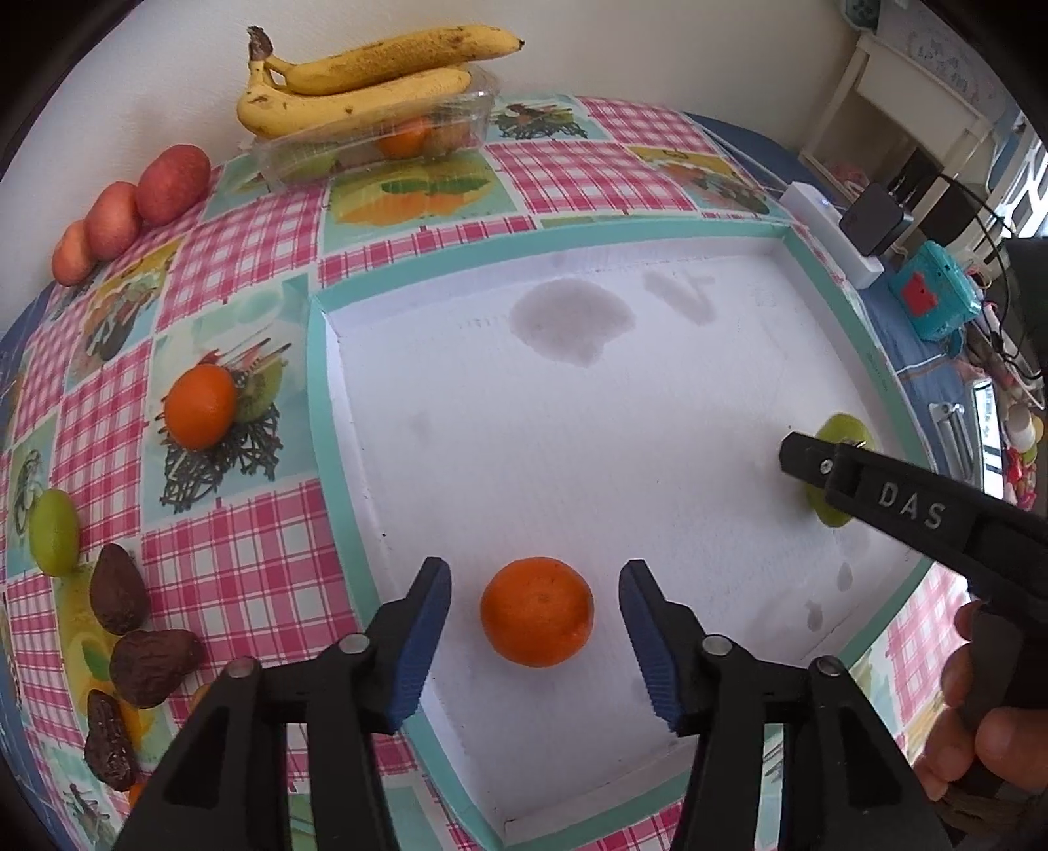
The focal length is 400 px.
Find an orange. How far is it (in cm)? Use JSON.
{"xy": [538, 611], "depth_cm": 11.3}
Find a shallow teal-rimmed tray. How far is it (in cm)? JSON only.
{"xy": [590, 406], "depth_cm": 16.9}
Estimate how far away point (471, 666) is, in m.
0.13
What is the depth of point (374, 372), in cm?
16.4
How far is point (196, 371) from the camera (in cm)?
13.0
